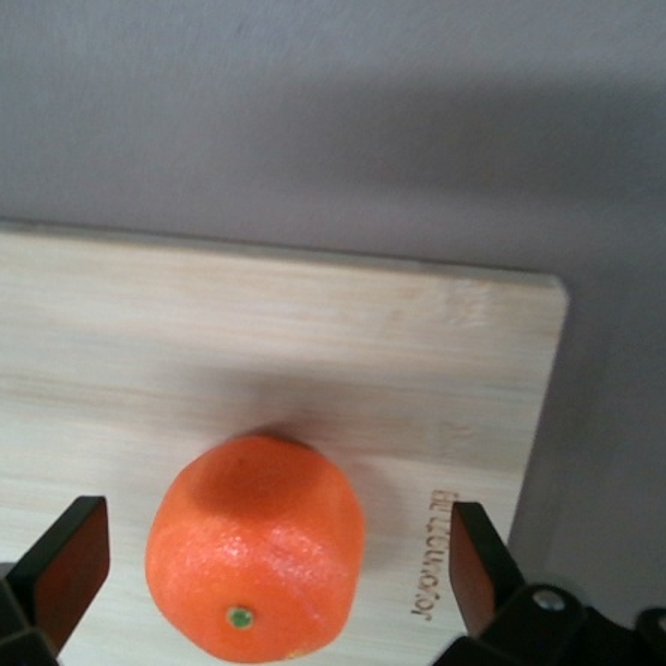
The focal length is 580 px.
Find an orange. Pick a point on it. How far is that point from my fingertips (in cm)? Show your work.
Where the fingertips would meet: pixel (280, 532), depth ≈ 16.4 cm
Orange: pixel (258, 545), depth ≈ 17.3 cm
Ahead = object depth − fingertip depth = 17.3 − 16.4 = 0.9 cm
Right of the fingertips ≈ -0.7 cm
Down from the fingertips ≈ 0.7 cm
Distance = √(ahead² + right² + down²) = √(0.9² + (-0.7)² + 0.7²) = 1.3 cm
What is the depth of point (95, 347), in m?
0.21
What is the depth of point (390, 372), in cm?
20.3
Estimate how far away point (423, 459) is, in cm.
21.5
